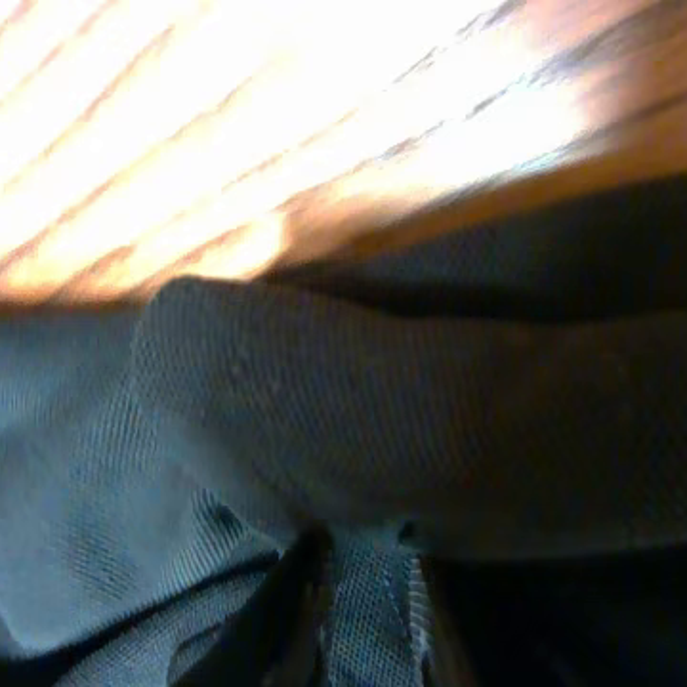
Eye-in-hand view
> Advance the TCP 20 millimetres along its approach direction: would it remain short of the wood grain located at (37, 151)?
Yes
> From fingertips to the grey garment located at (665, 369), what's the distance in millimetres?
52 millimetres
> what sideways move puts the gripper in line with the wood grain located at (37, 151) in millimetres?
Left: 55 millimetres
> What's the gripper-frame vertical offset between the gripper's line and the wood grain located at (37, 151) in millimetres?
Up: 57 millimetres
